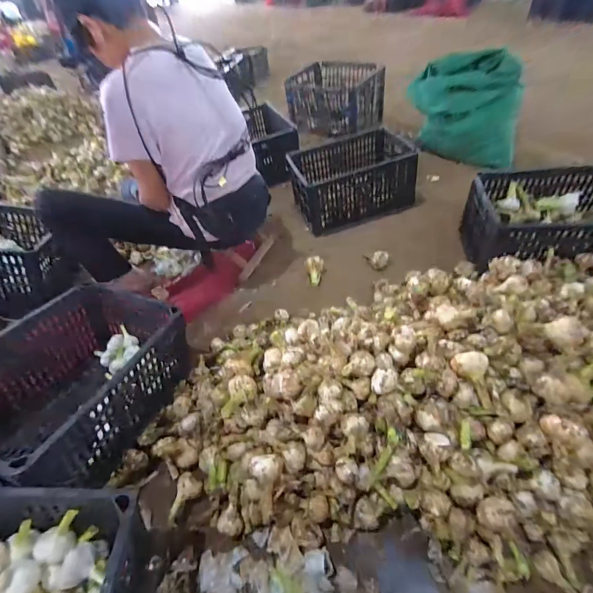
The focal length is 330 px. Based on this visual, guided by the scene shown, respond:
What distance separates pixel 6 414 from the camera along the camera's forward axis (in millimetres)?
707

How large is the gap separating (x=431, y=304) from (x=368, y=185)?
0.603m

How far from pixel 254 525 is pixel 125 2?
1156 mm

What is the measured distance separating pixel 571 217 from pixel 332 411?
0.914 meters

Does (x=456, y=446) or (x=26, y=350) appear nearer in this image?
(x=456, y=446)

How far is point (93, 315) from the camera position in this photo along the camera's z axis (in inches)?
34.17

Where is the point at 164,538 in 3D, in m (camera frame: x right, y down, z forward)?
(-0.251, 0.461, 0.620)

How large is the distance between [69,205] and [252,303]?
0.598 metres

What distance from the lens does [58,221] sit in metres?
0.950

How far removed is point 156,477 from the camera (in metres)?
0.698

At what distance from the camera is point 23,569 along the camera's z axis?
460 millimetres

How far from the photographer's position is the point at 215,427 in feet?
2.237

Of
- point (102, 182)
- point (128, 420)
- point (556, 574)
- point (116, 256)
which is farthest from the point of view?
point (102, 182)

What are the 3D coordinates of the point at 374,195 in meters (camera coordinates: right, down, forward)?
(0.288, -0.377, 1.212)

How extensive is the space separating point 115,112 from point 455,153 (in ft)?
4.376

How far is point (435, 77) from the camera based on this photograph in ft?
4.316

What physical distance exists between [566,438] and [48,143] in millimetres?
2951

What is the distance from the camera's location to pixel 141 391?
0.741 meters

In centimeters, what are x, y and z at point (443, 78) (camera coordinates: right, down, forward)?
(59.0, -87.7, 131.1)

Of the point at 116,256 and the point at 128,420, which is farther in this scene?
the point at 116,256

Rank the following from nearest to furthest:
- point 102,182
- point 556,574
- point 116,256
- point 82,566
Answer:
1. point 82,566
2. point 556,574
3. point 116,256
4. point 102,182

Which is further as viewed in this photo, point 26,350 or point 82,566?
point 26,350

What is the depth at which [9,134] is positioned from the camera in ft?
6.615
